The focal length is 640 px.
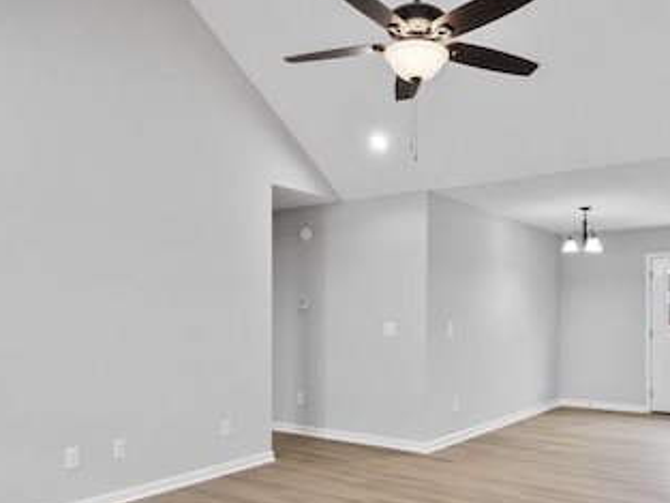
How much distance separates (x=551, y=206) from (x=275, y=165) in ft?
9.62

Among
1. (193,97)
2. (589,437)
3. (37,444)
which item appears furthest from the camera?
(589,437)

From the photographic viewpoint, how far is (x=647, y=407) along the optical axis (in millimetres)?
7692

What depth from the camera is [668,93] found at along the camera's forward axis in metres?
4.05

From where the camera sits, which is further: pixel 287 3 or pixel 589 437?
pixel 589 437

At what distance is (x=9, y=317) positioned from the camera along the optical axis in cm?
400

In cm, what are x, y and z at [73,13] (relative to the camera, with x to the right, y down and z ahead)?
(-164, -149, 449)

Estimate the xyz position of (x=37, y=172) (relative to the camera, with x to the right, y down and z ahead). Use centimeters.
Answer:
(-179, -46, 420)

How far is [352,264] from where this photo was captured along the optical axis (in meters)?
6.48

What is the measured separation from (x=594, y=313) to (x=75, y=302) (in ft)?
21.5

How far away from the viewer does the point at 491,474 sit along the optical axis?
4.90 meters

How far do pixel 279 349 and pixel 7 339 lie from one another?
3.38m

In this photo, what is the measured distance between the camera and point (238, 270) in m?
5.36

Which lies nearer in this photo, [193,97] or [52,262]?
[52,262]

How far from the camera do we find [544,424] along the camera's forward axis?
7.00m

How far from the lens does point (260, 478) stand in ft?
16.2

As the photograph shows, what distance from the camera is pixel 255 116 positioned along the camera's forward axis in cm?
561

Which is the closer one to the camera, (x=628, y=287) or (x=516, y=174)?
(x=516, y=174)

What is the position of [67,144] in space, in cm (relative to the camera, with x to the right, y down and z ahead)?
(-167, -65, 437)

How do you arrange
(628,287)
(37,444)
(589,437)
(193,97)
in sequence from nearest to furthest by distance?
(37,444) → (193,97) → (589,437) → (628,287)

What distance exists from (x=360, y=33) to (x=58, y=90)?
1963 mm

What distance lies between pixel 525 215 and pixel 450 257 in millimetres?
1423

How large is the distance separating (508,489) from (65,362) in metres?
3.16
